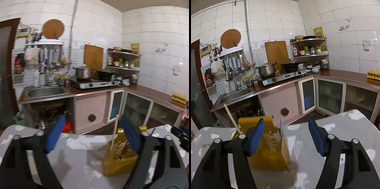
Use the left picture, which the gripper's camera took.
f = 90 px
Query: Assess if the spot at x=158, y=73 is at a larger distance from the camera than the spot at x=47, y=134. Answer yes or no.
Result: yes
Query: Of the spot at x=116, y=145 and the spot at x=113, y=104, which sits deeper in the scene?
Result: spot at x=113, y=104
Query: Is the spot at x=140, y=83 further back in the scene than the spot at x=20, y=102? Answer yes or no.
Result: yes
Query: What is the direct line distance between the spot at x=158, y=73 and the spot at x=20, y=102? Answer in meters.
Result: 2.15
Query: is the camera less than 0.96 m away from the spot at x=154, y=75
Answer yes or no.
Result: no
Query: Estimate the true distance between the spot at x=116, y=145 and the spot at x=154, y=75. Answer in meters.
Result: 1.76
